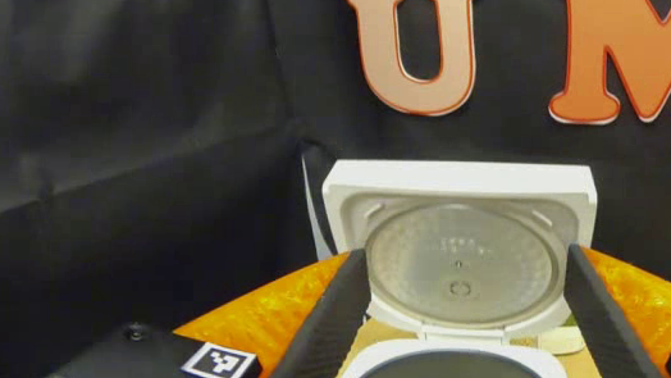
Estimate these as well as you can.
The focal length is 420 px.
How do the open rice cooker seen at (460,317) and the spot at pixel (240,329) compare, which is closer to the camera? the spot at pixel (240,329)
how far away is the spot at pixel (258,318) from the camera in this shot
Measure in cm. 11.8 cm
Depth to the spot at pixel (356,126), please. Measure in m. 1.024 m
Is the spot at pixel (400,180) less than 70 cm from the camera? yes
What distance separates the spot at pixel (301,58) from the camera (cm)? 101.2 cm
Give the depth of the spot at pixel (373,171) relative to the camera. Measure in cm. 35.3 cm
